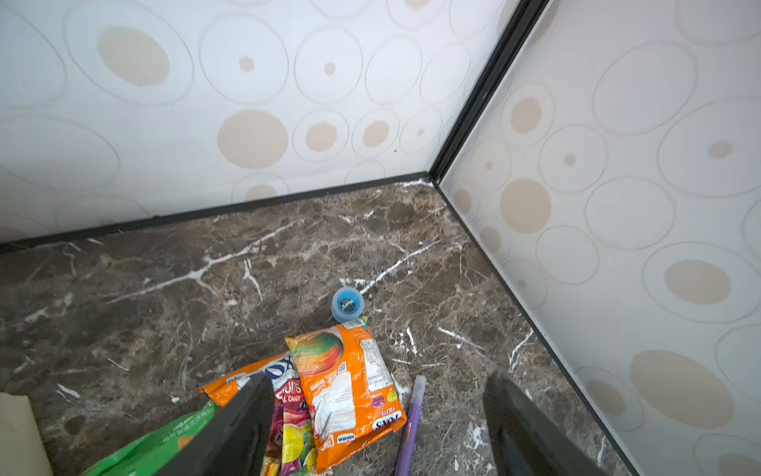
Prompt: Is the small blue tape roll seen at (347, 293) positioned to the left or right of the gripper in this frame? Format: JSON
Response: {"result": "left"}

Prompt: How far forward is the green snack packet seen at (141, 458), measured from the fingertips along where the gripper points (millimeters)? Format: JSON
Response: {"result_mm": 75}

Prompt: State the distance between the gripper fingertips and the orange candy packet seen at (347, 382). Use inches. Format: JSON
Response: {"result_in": 10.1}

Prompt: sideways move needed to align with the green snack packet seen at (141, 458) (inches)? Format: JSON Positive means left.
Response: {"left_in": 8.5}

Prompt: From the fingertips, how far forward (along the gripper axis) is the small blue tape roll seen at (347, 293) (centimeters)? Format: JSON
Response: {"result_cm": 27.2}

